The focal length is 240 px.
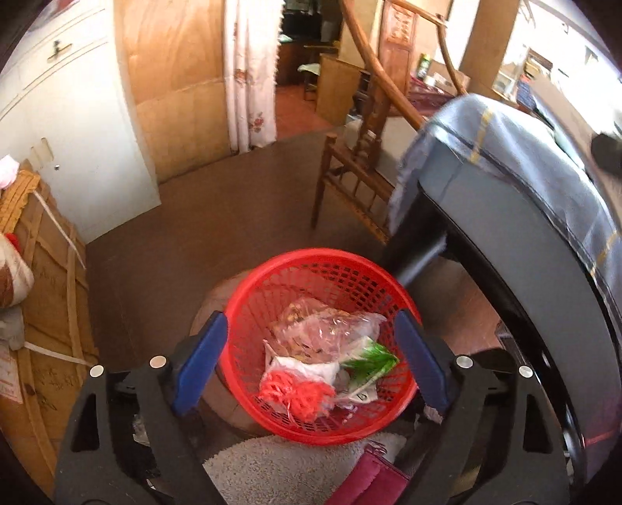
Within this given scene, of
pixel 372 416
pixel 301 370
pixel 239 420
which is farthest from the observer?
pixel 239 420

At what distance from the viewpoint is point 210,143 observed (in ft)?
4.279

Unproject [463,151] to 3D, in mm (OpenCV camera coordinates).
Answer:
(129, -83, 162)

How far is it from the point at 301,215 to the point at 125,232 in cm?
86.6

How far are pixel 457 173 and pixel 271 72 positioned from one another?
1.459 m

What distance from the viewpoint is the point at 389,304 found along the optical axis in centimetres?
26.4

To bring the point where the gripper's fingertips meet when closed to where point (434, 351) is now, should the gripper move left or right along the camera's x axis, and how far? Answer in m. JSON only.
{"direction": "right", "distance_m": 0.047}

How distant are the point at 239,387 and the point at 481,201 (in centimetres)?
27.1

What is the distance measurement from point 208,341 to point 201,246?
918mm

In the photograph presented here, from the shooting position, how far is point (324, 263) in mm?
278

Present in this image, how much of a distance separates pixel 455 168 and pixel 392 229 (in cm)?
16.0

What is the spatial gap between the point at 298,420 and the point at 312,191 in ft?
3.588

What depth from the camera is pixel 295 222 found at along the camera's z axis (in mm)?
1045

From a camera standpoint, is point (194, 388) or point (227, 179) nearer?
point (194, 388)

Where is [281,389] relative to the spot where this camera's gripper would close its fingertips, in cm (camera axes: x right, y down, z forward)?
(-2.9, 10.0, 6.8)

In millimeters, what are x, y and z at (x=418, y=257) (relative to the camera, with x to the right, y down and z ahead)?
(161, 13, 338)

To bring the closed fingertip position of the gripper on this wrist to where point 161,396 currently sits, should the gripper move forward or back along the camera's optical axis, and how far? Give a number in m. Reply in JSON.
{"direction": "back", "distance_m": 0.079}

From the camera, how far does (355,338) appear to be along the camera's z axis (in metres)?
0.245

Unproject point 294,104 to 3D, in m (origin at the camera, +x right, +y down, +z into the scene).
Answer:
(-0.172, -1.482, 2.129)

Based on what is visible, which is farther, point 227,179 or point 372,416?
point 227,179

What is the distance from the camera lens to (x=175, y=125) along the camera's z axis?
3.504 feet

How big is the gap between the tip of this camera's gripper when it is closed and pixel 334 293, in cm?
18.6

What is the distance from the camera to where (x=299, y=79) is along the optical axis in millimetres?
2594

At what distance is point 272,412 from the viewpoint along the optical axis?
0.179 metres

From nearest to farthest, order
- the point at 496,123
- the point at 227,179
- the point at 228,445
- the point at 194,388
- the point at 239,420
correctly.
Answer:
the point at 194,388 < the point at 496,123 < the point at 239,420 < the point at 228,445 < the point at 227,179

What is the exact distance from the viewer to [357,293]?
11.69 inches
